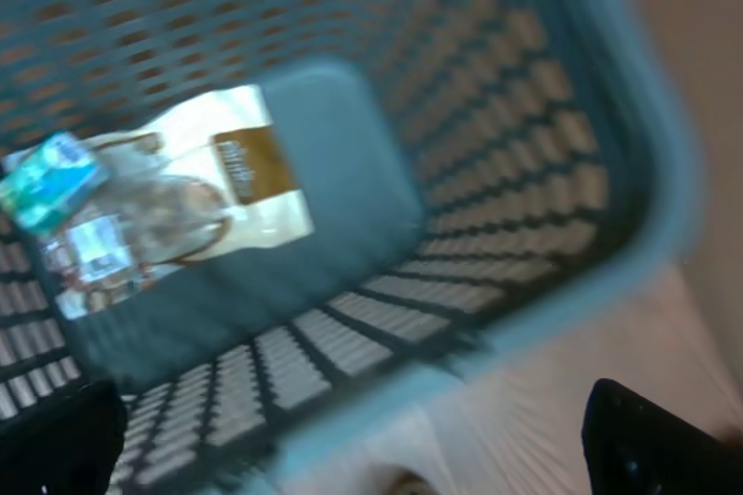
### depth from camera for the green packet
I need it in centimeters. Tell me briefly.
Approximately 35.2 cm.

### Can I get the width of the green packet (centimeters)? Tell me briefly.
Around 7.8 cm across.

